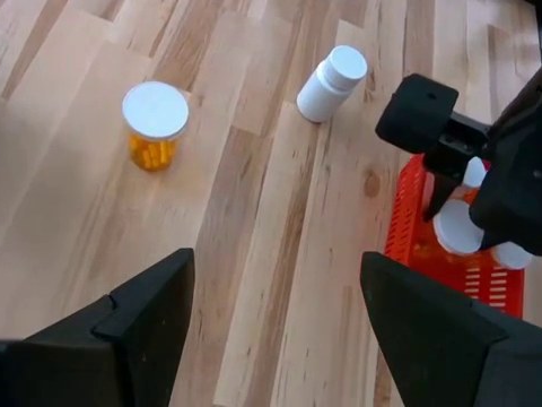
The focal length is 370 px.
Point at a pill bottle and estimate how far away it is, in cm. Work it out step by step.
Position in the image: (155, 111)
Edge pixels: (128, 126), (185, 126)
Span in pixels = 185 - 128 = 57 px
Physical span ≈ 3.8 cm
Depth = focal length · physical span / span in pixels = 370 · 3.8 / 57 = 24.7 cm
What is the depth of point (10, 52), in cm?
30.5
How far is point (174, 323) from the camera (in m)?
0.086
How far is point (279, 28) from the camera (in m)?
0.400
